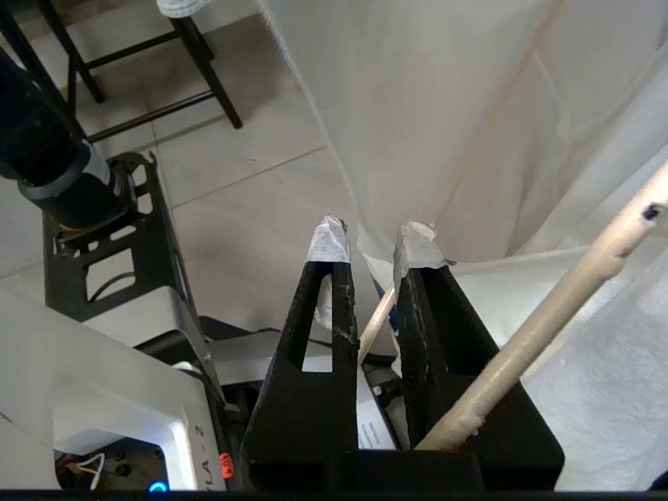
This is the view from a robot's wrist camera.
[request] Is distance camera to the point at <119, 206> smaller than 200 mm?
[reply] Nope.
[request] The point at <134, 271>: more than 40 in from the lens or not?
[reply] Nope.
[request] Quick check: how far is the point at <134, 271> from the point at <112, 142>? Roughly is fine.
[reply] 102 cm or so.
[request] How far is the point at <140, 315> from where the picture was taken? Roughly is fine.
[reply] I'd say 45 cm.
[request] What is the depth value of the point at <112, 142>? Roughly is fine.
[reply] It's roughly 135 cm from the lens.
